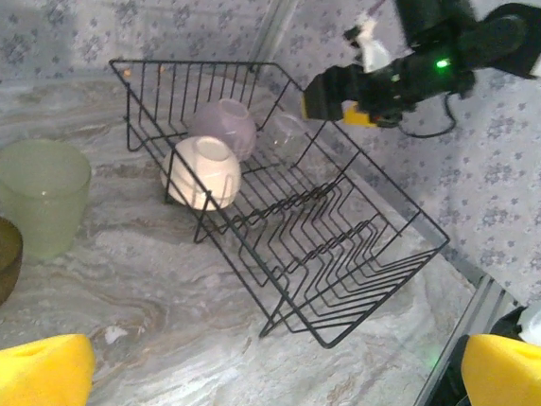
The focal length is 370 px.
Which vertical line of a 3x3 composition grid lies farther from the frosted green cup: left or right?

right

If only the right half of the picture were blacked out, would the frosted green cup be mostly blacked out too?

no

